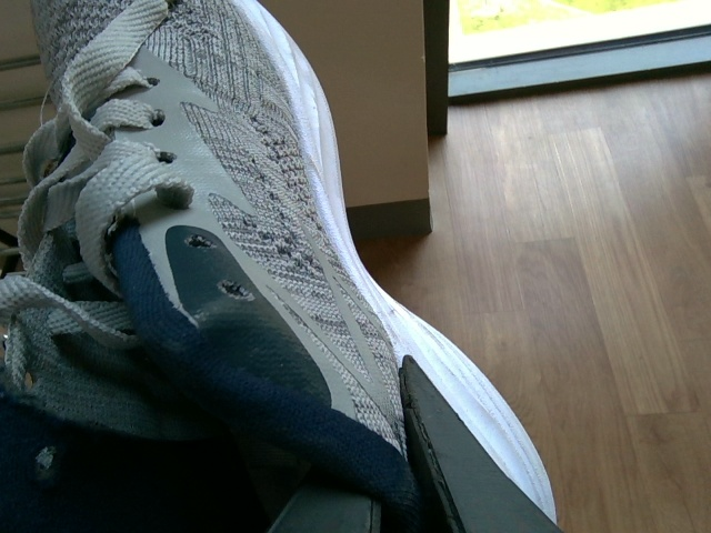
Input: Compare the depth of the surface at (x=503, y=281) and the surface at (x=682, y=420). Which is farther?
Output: The surface at (x=503, y=281).
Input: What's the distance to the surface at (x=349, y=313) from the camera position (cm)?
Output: About 9cm.
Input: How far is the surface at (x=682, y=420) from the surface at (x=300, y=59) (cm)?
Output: About 69cm.
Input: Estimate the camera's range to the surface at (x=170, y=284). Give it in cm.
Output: About 7cm.
